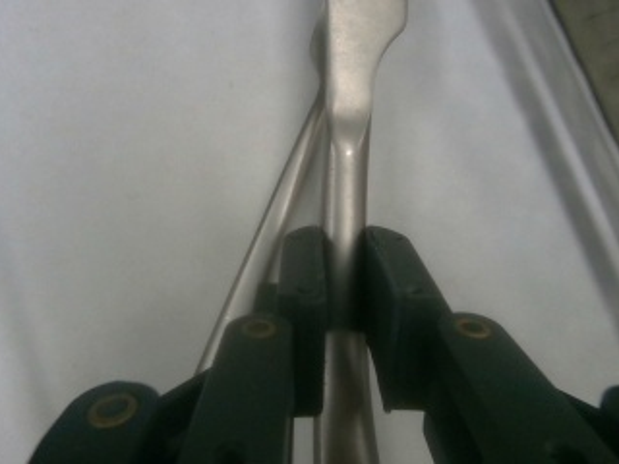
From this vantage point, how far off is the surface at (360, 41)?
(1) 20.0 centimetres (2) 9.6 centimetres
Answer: 2
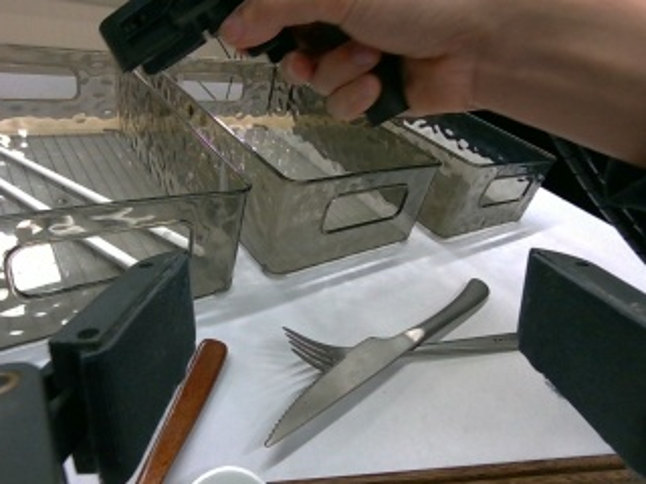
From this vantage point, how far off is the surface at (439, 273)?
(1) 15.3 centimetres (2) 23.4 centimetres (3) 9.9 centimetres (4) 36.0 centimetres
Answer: 4
